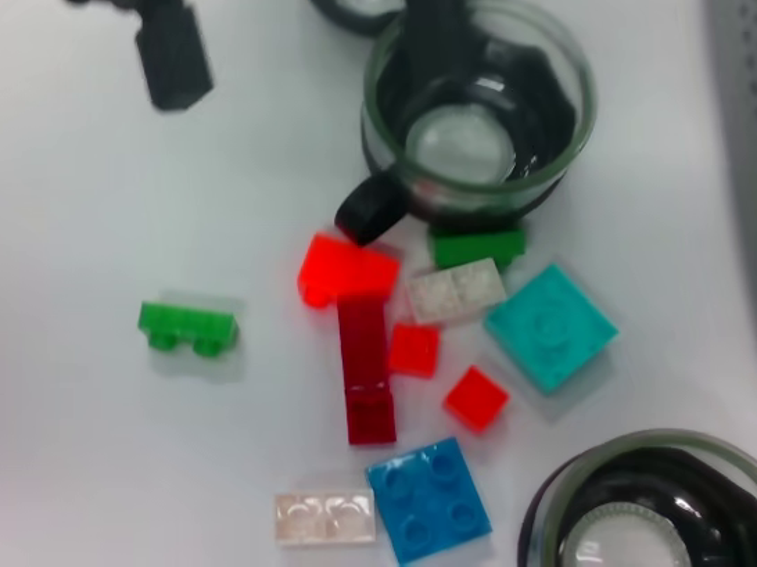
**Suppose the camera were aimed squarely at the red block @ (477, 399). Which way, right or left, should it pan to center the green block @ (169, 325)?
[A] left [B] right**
[A] left

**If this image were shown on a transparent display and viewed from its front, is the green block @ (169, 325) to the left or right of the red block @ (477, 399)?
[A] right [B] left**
[B] left

